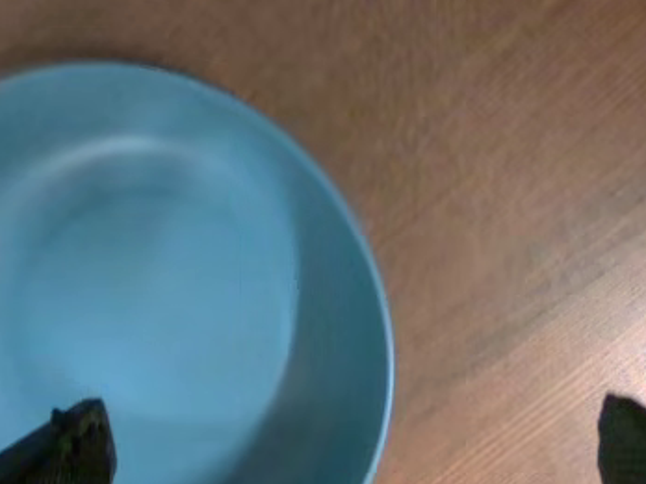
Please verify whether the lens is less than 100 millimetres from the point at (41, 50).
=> Nope.
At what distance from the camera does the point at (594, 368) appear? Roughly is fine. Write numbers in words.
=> Two hundred thirty-eight millimetres.
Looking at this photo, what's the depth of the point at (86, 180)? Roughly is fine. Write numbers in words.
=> Two hundred fifty millimetres.
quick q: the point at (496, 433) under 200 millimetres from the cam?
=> Nope.
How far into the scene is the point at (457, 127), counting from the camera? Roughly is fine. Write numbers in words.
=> Two hundred thirty-five millimetres.
